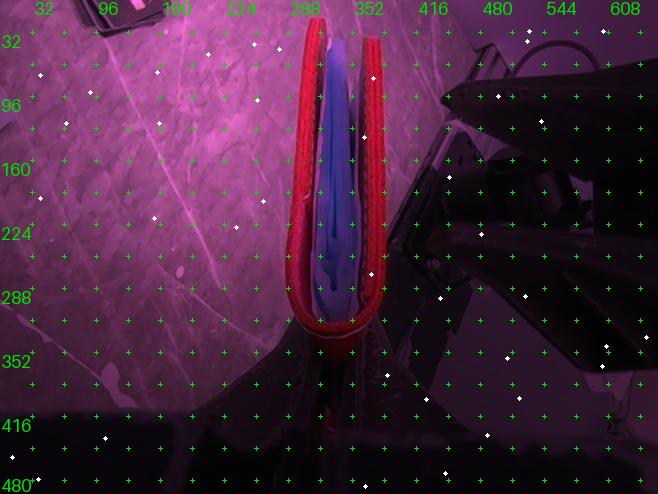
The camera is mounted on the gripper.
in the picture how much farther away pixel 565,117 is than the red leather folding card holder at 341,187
approx. 65 mm

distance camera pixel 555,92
approx. 170 mm

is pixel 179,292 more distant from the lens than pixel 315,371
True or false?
true

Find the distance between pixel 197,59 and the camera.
approx. 439 mm

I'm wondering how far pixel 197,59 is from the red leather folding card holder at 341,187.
approx. 365 mm

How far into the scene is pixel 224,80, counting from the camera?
approx. 452 mm

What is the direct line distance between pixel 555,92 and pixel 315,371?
approx. 121 mm

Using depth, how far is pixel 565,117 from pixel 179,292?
approx. 286 mm

